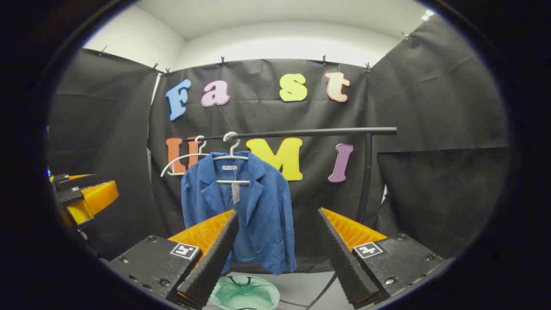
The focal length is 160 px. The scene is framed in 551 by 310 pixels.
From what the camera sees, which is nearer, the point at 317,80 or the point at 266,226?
the point at 266,226

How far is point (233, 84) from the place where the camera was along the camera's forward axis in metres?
1.009

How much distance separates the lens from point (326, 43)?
111.0 cm

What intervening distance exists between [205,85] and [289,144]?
2.705ft

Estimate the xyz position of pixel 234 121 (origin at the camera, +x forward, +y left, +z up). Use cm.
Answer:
(99.8, 27.6, 25.4)

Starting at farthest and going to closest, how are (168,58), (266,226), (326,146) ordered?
(168,58), (326,146), (266,226)

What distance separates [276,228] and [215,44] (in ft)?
6.781

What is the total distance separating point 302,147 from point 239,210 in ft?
1.923

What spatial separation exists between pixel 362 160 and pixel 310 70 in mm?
851

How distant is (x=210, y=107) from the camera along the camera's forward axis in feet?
3.279

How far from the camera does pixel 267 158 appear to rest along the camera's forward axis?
0.964 meters

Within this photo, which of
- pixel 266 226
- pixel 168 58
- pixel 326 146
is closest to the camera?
pixel 266 226

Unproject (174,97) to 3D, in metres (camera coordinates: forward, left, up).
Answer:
(0.985, 0.816, 0.518)

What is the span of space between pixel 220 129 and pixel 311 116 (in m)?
0.617

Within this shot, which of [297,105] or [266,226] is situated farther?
[297,105]

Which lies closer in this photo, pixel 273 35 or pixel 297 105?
pixel 297 105

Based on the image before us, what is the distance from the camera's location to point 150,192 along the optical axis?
0.881 m

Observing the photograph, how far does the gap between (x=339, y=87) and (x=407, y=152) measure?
28.07 inches

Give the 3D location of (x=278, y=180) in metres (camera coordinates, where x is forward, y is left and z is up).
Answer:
(0.549, -0.011, -0.105)

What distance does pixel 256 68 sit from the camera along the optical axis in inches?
39.64

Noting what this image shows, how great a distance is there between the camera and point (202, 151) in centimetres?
98.7

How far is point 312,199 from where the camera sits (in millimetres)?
989

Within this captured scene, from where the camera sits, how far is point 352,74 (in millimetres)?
980
